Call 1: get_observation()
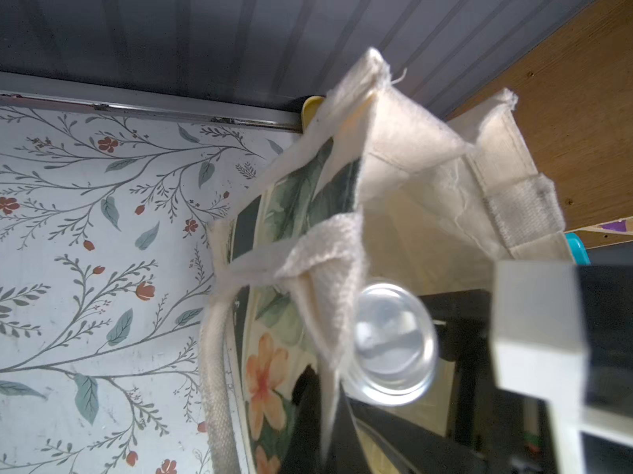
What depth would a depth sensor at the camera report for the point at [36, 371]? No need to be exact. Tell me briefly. Estimated at 218 mm.
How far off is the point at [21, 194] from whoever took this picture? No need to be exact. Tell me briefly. It's 239 mm away.
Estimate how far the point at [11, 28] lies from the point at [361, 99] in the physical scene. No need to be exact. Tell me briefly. It's about 339 mm.
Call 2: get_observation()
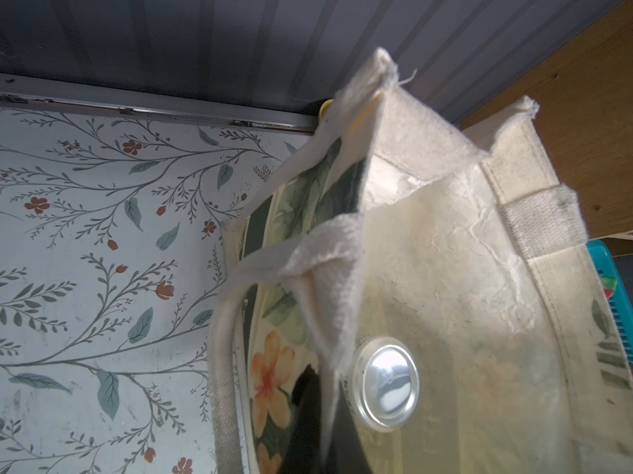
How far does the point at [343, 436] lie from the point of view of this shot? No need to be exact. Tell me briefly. Close to 66 mm.
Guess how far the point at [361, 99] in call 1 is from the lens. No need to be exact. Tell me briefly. Somewhere near 97 mm.
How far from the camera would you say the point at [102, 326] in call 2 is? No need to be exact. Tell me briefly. I'd say 241 mm.
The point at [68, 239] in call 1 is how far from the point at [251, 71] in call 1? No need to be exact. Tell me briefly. ~257 mm
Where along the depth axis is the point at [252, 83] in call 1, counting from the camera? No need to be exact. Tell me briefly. Roughly 351 mm.
